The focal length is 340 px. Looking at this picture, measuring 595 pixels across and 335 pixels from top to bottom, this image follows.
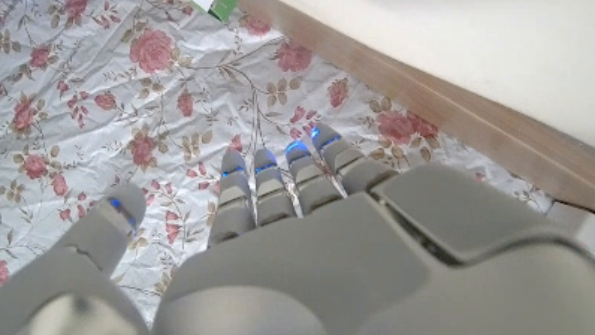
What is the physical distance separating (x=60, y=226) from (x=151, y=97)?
312 mm

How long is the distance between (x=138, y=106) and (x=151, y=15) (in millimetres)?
165

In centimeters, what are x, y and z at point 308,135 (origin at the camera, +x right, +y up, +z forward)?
(1.6, 5.2, 57.4)

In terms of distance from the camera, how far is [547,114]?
0.262 m

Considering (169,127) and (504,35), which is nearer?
(504,35)

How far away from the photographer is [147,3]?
23.75 inches

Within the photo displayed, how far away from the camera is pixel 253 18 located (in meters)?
0.585

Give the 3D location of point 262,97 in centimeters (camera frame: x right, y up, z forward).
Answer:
(-6.5, 11.4, 58.3)

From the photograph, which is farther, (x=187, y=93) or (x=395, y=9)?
(x=187, y=93)

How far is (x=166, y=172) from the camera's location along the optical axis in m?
0.602

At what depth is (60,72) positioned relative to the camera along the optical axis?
62.5 cm

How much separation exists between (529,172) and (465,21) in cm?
38.9

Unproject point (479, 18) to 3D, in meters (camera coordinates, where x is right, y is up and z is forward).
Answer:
(0.101, 0.078, 0.194)

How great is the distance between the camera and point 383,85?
51.2cm

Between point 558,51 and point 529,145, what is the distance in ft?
0.818

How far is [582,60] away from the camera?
18.2 centimetres

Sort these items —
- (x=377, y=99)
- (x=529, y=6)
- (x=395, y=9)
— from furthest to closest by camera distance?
(x=377, y=99) → (x=395, y=9) → (x=529, y=6)

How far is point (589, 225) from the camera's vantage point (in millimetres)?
520

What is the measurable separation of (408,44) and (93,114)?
0.605m

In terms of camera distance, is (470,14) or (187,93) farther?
(187,93)

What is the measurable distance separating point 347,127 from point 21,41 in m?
0.703

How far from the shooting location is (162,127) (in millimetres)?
610

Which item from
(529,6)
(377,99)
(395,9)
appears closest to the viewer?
(529,6)
